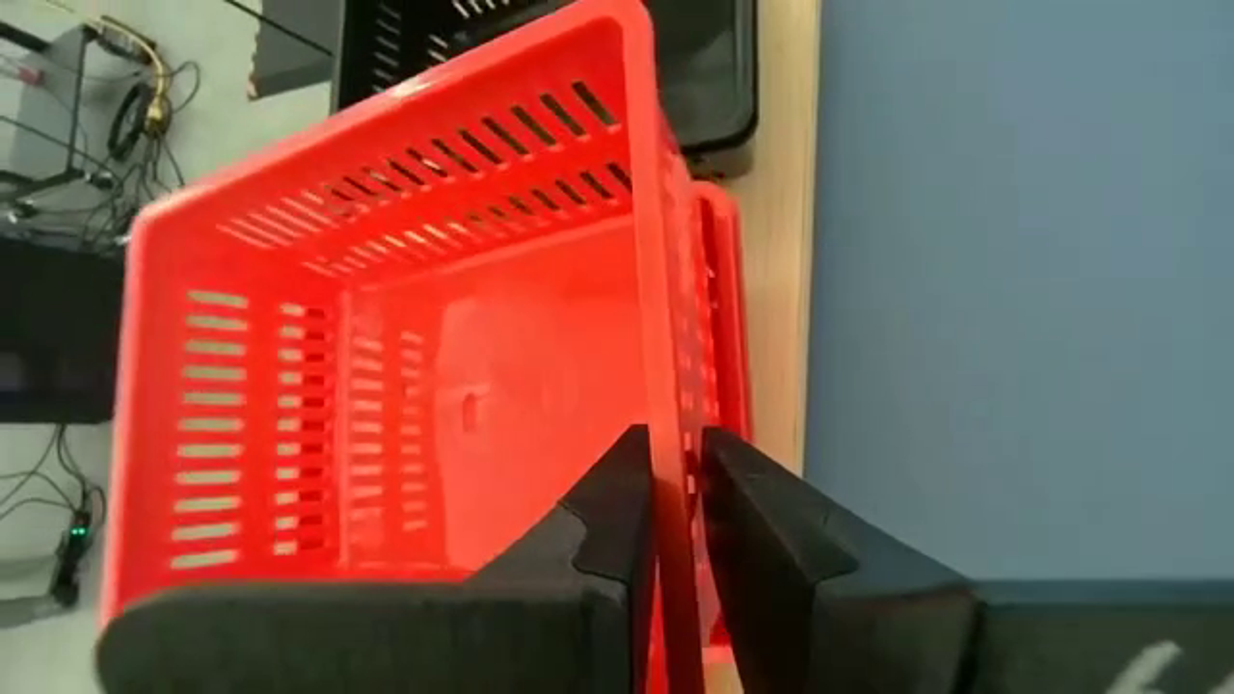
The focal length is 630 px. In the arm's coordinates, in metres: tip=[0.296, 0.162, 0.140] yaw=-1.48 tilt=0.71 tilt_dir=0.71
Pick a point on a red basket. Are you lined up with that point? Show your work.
Red basket: pixel (434, 295)
Where the gripper would land if it went straight down: (821, 474)
Offset right in the picture ≈ -0.102 m
Offset up in the picture ≈ 0.058 m
Picture right, in the arm's axes = (cos(yaw), sin(yaw)) = (cos(-1.48), sin(-1.48)) = (0.091, -0.996)
Picture up, in the arm's axes = (-sin(yaw), cos(yaw)) = (0.996, 0.091)
Move = offset right × picture right + offset up × picture up = -0.102 × (0.091, -0.996) + 0.058 × (0.996, 0.091) = (0.048, 0.107) m
Goal = tip + move = (0.296, 0.162) + (0.048, 0.107) = (0.344, 0.269) m
Distance to move = √(0.048² + 0.107²) = 0.117 m
Lined up (within 0.02 m)? 0.117 ≥ 0.02, so no
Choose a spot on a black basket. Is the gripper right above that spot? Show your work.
Black basket: pixel (405, 35)
Where the gripper would land if it went straight down: (821, 474)
Offset right in the picture ≈ -0.128 m
Offset up in the picture ≈ 0.168 m
Picture right, in the arm's axes = (cos(yaw), sin(yaw)) = (cos(-1.48), sin(-1.48)) = (0.091, -0.996)
Picture up, in the arm's axes = (-sin(yaw), cos(yaw)) = (0.996, 0.091)
Move = offset right × picture right + offset up × picture up = -0.128 × (0.091, -0.996) + 0.168 × (0.996, 0.091) = (0.156, 0.143) m
Goal = tip + move = (0.296, 0.162) + (0.156, 0.143) = (0.452, 0.305) m
Distance to move = √(0.156² + 0.143²) = 0.212 m
Lined up (within 0.02 m)? 0.212 ≥ 0.02, so no
